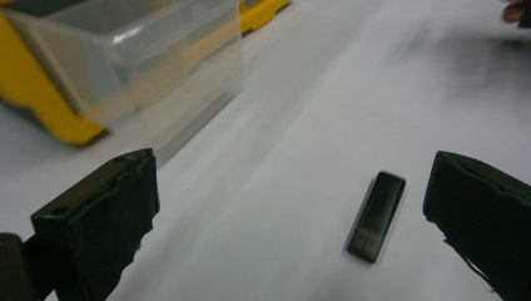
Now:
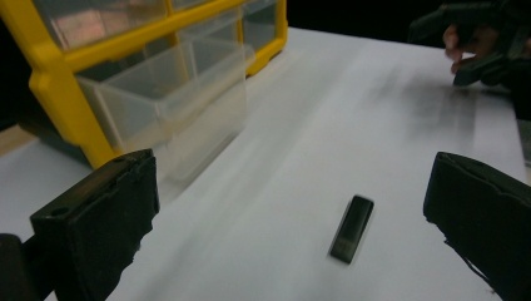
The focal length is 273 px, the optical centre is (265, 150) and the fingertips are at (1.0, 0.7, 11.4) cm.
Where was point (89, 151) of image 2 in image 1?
[40, 113]
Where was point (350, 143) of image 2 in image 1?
[372, 107]
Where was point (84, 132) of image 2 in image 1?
[27, 87]
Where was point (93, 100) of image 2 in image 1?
[32, 44]
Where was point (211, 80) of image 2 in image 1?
[187, 16]
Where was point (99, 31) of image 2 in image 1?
out of view
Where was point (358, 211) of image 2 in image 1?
[384, 192]
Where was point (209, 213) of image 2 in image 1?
[195, 192]
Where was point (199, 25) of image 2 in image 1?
out of view
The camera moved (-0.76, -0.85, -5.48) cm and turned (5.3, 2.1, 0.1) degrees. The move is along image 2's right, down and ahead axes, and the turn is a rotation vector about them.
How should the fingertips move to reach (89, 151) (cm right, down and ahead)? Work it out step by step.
Match in image 1: (40, 113)
Lens distortion: small
With the camera's turn undone = (40, 113) rotated by (-5.3, -2.1, -0.1) degrees = (25, 138)
Shift in x = 25 − 89 = -64 px
Pixels from centre = 25 − 265 = -240 px
Depth = (focal length × move right − pixels from centre × move ahead) / shift = (273 × (-0.76) − (-240) × (-5.48)) / (-64) = (-207.48 − 1315.2) / (-64) = -1522.68 / (-64) = 23.8 cm
Right of the camera ≈ -15.5 cm
Down from the camera ≈ 0.0 cm
Offset = (right, down, depth) − fingertips = (-15.5, 0.0, 23.8) − (1.0, 0.7, 11.4) = (-16.5, -0.7, 12.4) cm
Is that point where the fingertips would close? no
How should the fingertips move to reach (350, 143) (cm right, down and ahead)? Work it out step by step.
Match in image 1: (372, 107)
Lens distortion: small
With the camera's turn undone = (372, 107) rotated by (-5.3, -2.1, -0.1) degrees = (360, 133)
Shift in x = 360 − 350 = 10 px
Pixels from centre = 360 − 265 = 95 px
Depth = (focal length × move right − pixels from centre × move ahead) / shift = (273 × (-0.76) − 95 × (-5.48)) / 10 = (-207.48 − (-520.6)) / 10 = 313.12 / 10 = 31.3 cm
Right of the camera = (x − centre x) × depth / focal length = (350 − 265) × 31.3 / 273 = 9.7 cm
Down from the camera = (y − centre y) × depth / focal length = (143 − 150) × 31.3 / 273 = -0.8 cm
Offset = (right, down, depth) − fingertips = (9.7, -0.8, 31.3) − (1.0, 0.7, 11.4) = (8.7, -1.5, 19.9) cm
Is that point where the fingertips would close? no
